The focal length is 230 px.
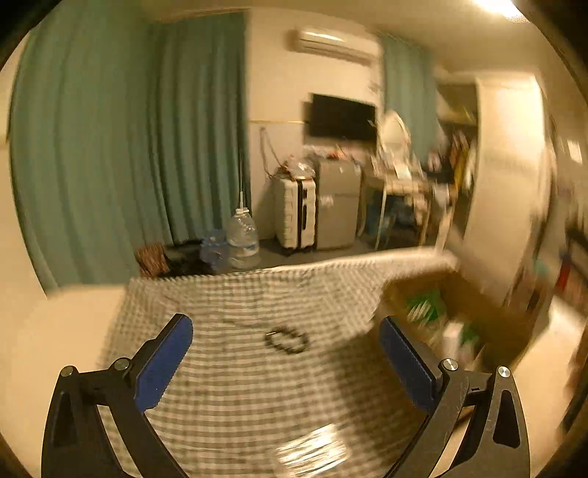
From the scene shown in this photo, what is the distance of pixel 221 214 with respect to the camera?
2116 millimetres

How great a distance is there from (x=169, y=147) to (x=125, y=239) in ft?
3.36

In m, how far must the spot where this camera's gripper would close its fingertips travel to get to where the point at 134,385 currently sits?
0.09

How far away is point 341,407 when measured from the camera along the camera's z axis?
30.9cm

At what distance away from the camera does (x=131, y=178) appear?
1380mm

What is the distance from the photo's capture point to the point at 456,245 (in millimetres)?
2129

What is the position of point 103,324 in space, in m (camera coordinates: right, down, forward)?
(-0.459, 0.184, 0.416)

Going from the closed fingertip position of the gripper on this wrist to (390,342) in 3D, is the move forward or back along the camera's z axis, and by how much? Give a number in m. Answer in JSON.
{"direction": "back", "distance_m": 0.035}

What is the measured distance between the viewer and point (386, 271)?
635 millimetres

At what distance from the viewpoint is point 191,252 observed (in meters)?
1.89

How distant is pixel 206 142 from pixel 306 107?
0.99 meters

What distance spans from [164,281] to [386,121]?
7.968 ft

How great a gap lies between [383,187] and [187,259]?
6.019 ft

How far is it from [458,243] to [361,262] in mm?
2328

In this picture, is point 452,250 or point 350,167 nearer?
point 350,167

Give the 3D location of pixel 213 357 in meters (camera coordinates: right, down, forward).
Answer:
(-0.140, 0.209, 0.397)

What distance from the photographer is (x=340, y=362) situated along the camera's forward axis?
15.36 inches

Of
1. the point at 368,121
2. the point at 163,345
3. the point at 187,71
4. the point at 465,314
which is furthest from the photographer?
the point at 368,121

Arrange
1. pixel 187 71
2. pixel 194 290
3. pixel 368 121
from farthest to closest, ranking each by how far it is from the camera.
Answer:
pixel 368 121 > pixel 187 71 > pixel 194 290

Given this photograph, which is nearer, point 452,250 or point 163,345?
point 163,345

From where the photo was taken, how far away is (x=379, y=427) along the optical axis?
0.26m

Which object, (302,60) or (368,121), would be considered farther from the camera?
(368,121)

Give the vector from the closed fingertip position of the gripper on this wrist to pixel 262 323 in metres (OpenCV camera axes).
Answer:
(-0.049, 0.122, 0.348)

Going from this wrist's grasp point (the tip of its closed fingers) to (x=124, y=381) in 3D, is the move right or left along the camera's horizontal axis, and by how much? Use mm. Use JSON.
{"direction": "left", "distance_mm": 57}

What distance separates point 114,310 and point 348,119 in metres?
2.27

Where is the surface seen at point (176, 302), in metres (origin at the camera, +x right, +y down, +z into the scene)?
(-0.269, 0.125, 0.510)

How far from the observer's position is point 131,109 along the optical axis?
1170 millimetres
